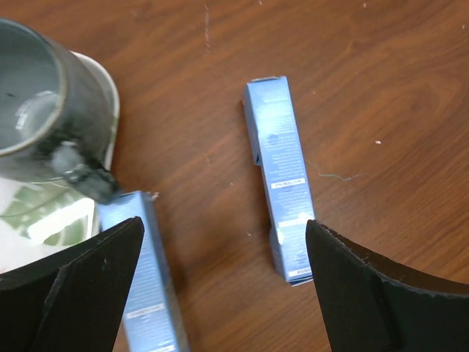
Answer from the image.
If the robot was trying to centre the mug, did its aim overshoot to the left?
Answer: no
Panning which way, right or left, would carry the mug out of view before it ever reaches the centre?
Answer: right
